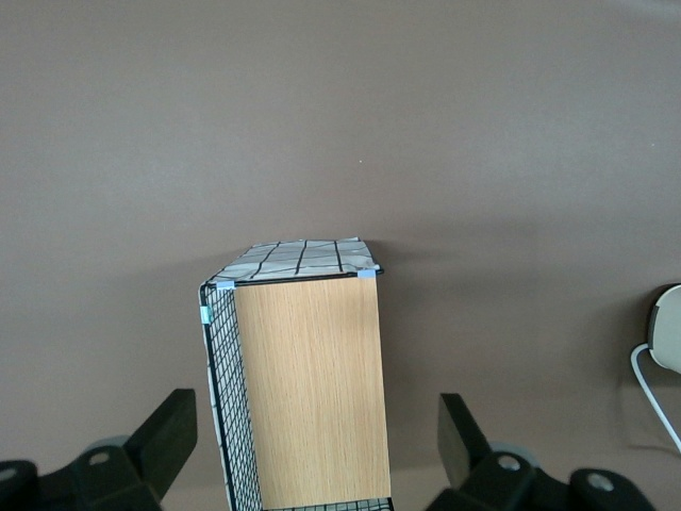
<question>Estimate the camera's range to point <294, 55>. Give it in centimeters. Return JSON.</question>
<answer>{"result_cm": 53.2}</answer>
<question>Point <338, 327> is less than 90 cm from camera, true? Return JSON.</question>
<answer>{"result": true}</answer>
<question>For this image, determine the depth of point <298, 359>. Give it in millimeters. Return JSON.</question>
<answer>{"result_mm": 408}</answer>
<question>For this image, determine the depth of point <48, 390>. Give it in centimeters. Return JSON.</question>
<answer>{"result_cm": 58.7}</answer>
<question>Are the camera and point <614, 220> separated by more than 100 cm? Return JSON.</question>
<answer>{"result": false}</answer>
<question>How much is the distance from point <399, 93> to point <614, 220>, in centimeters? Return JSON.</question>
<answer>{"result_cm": 35.1}</answer>
